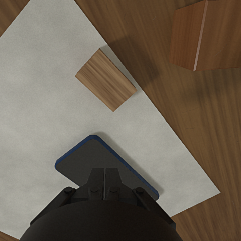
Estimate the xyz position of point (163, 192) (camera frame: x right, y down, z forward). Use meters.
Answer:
(0.065, 0.110, 0.249)

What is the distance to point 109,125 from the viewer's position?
0.184 metres

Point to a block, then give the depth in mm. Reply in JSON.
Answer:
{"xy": [106, 80], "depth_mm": 139}

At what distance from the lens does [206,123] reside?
0.199 m

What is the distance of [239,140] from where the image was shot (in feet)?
0.714

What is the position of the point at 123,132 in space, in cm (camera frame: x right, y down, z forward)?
(0.3, 1.4, 19.0)

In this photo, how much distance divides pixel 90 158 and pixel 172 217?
0.639 feet

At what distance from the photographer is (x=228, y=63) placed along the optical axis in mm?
118

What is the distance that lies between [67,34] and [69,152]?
0.125m

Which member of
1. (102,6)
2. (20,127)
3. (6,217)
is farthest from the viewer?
(6,217)

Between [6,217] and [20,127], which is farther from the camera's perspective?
[6,217]

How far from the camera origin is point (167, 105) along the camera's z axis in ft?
0.596

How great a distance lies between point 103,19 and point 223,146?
0.678 feet

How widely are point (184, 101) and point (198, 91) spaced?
0.017 m

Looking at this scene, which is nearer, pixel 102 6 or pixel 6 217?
pixel 102 6

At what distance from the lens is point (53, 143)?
0.610 ft

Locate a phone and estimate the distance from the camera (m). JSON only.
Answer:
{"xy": [98, 157], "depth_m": 0.193}

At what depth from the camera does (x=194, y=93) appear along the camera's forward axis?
17.9 centimetres

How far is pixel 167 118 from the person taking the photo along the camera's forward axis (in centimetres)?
18.9
